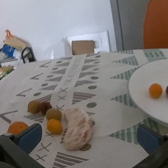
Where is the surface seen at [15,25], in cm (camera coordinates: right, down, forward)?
(-85.8, -72.6, 184.6)

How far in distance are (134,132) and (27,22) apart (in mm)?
1917

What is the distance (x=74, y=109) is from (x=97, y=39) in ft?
5.03

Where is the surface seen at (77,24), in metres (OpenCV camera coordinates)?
(-0.069, -0.643, 1.706)

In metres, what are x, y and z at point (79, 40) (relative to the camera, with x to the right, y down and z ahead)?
(-0.054, -0.470, 1.746)

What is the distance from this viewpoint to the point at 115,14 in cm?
155.5

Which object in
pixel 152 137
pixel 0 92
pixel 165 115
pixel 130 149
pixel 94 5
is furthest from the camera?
pixel 94 5

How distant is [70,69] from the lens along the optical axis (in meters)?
0.46

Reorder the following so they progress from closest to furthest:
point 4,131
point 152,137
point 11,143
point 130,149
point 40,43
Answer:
point 11,143
point 152,137
point 130,149
point 4,131
point 40,43

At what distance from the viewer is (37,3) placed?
1.66 meters

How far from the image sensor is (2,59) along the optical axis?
75.67 inches

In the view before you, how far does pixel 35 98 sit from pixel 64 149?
0.537ft

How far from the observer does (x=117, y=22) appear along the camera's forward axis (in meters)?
1.59

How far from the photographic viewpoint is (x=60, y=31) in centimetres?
178.3

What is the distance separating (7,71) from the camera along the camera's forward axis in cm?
188.4

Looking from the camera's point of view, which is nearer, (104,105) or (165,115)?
(165,115)

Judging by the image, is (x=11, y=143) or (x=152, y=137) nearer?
(x=11, y=143)

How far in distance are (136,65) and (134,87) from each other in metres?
0.15

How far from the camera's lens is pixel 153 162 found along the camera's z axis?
0.06m

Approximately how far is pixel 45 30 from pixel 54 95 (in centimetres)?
163.5

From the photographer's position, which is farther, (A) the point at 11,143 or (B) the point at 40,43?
(B) the point at 40,43

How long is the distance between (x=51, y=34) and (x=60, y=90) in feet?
5.27

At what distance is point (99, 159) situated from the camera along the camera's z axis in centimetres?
20.1
